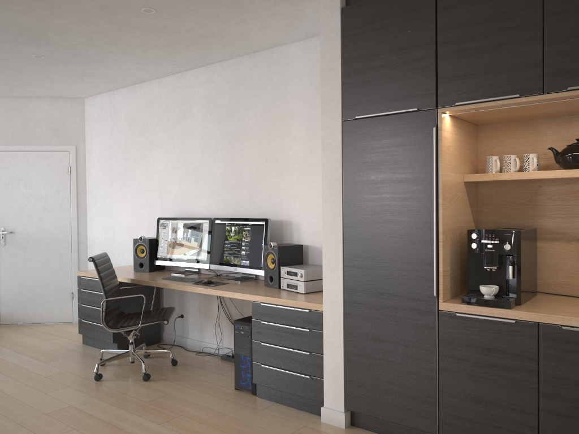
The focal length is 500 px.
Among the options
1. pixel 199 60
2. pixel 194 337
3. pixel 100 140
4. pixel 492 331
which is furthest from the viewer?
pixel 100 140

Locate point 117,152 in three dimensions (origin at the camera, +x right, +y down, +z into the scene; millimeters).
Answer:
(-1925, -724, 5608)

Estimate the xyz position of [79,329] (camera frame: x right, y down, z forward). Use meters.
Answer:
(-2.12, 1.14, 5.06)

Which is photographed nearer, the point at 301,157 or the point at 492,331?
the point at 492,331

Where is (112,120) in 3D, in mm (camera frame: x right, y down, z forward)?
(-1999, -1087, 5653)

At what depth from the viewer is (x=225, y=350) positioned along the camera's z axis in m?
4.59

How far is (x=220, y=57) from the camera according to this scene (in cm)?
443

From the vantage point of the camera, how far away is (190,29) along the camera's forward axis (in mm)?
3708

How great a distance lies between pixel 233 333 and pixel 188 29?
2.59 metres

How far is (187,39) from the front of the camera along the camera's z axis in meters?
3.95

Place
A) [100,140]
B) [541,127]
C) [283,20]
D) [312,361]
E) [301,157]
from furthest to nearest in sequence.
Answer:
[100,140] > [301,157] > [283,20] > [312,361] > [541,127]

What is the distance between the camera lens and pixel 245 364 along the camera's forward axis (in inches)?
145

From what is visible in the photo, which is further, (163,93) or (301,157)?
(163,93)

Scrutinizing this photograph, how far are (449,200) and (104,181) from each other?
4.26 m

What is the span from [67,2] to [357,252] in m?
2.43

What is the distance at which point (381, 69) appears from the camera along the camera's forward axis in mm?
2903

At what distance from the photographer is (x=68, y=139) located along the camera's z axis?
19.6 ft

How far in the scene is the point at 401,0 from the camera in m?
2.82

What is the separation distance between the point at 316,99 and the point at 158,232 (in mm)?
2082

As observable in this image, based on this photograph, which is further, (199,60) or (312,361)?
(199,60)

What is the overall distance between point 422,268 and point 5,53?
12.6 ft

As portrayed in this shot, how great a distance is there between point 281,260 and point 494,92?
6.44 feet

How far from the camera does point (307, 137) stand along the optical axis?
398cm
